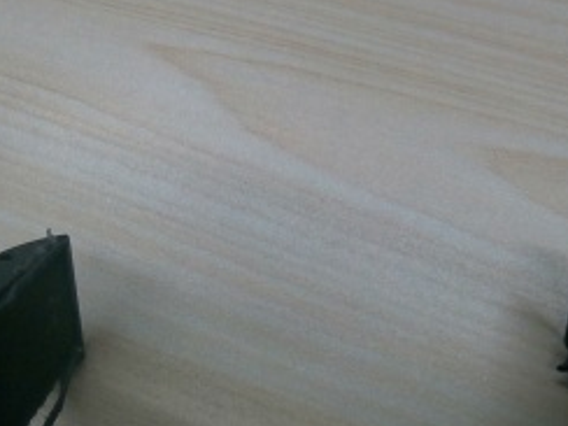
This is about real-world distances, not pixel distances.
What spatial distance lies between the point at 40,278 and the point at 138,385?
0.109 ft

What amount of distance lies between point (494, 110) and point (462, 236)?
3.7 cm

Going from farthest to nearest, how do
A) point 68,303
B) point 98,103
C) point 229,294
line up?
1. point 98,103
2. point 229,294
3. point 68,303

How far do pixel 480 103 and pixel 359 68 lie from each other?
3.2cm

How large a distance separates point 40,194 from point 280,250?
5.6 centimetres

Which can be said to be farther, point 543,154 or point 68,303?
point 543,154

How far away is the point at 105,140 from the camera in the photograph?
0.120m

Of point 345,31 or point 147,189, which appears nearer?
point 147,189

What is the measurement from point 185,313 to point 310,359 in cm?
2.7

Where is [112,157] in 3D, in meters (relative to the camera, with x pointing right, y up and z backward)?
(-0.040, 0.013, -0.118)

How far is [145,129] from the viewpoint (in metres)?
0.122

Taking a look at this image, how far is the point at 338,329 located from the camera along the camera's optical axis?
0.101 meters

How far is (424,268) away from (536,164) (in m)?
0.040

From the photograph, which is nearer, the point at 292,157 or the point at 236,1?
the point at 292,157

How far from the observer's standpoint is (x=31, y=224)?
11.0 centimetres

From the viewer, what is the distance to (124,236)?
10.9cm

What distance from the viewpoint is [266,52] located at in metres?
0.134

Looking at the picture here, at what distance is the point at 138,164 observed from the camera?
0.117 meters

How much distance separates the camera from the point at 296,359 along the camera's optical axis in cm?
9.8

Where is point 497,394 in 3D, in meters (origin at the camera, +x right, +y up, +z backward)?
(0.040, -0.034, -0.096)

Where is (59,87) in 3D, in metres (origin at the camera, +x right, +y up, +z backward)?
(-0.057, 0.032, -0.127)

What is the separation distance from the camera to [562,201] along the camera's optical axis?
115 mm

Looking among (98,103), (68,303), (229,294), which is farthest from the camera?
(98,103)
